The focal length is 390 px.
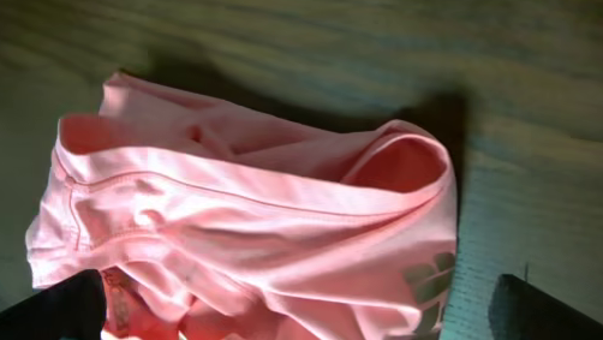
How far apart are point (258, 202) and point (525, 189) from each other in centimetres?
13.0

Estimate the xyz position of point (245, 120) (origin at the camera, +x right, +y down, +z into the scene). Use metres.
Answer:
(-0.032, -0.029, 0.226)

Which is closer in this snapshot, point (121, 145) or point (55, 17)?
point (121, 145)

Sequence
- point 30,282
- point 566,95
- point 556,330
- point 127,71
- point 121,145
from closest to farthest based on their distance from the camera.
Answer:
point 556,330 → point 566,95 → point 121,145 → point 127,71 → point 30,282

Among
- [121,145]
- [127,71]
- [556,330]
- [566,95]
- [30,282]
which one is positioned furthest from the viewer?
[30,282]

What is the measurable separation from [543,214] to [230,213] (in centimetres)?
15.4

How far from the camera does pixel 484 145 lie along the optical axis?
0.630 ft

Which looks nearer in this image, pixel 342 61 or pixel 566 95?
pixel 566 95

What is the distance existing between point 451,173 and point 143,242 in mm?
165

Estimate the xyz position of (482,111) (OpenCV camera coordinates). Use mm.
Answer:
(88, -29, 188)

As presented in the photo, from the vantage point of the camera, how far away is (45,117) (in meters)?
0.304

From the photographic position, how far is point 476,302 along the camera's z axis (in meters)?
0.214

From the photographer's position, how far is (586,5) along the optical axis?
0.534 ft

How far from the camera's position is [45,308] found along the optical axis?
7.4 centimetres

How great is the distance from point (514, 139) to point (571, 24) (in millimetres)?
54

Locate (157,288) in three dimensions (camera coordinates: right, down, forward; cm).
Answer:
(-8.1, 6.7, 21.9)

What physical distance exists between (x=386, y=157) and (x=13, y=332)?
0.152 meters

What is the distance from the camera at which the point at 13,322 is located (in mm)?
67

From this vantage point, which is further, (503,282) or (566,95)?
(566,95)

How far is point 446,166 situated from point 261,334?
121 millimetres

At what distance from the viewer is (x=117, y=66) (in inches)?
10.43

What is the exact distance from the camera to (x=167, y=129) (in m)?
0.217

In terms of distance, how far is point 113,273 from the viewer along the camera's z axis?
237mm
